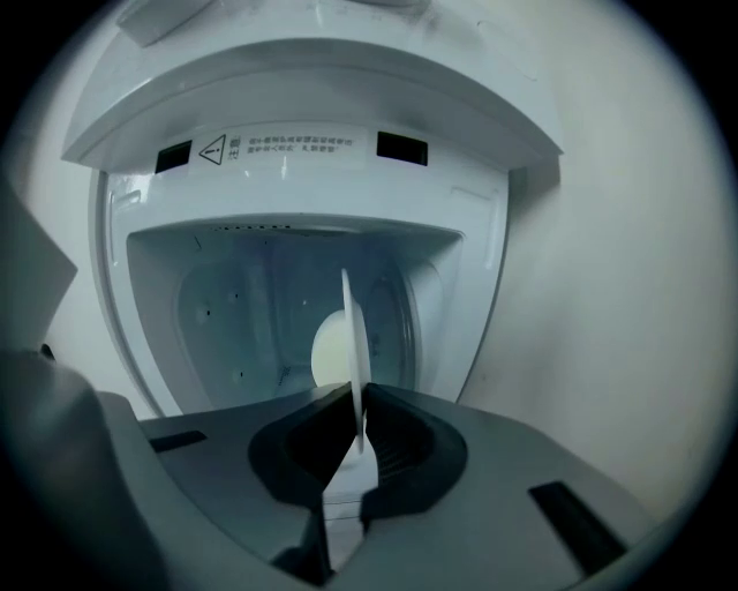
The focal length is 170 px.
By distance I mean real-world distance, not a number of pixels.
> How far is it from the point at x=494, y=314 over to the point at x=277, y=290?
30.4 centimeters
> How far is it from the point at x=487, y=251 over to the point at x=462, y=401?
13.6 centimeters
> How far is it from the point at x=516, y=284 over to the point at x=480, y=381?
8.3 centimeters
